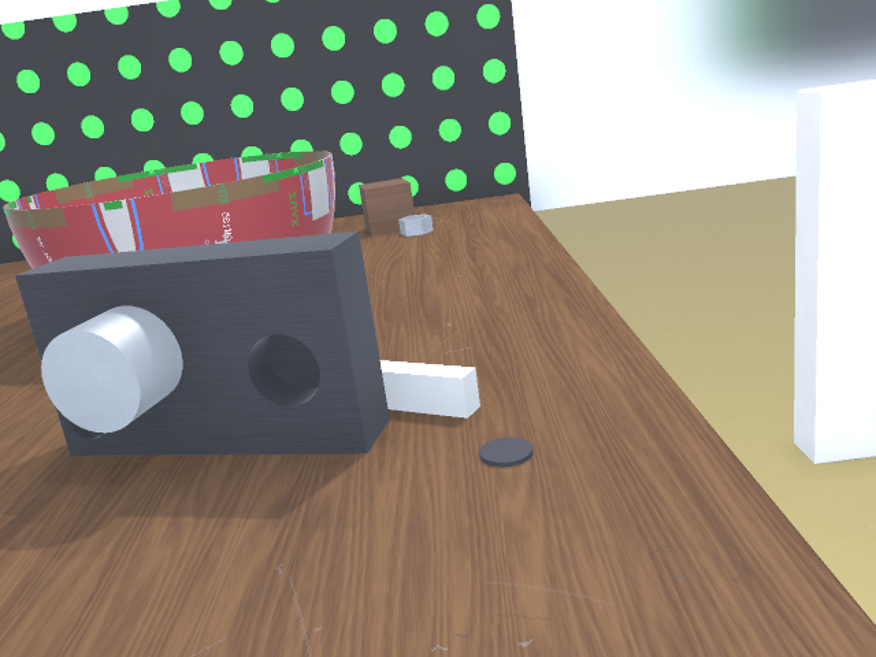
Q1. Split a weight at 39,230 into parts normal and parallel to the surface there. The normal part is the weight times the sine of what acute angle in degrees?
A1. 5°

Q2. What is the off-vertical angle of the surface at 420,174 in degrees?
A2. 0°

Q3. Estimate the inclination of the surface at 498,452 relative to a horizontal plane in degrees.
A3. 0°

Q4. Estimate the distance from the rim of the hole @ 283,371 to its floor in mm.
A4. 16 mm

